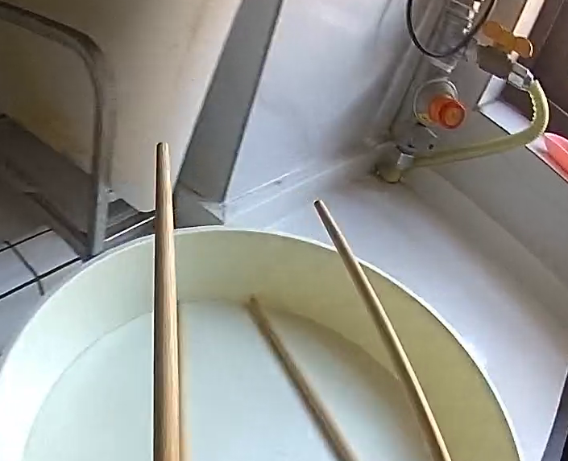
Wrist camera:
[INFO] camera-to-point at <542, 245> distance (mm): 538
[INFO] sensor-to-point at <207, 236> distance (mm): 290
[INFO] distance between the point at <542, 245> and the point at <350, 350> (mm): 345
